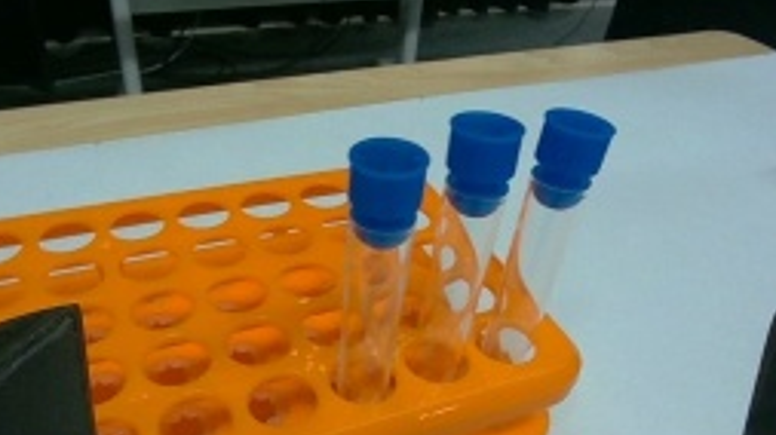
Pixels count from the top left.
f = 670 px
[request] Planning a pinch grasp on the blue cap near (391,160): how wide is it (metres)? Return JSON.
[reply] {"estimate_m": 0.014}
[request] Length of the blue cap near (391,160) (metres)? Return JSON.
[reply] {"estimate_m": 0.022}
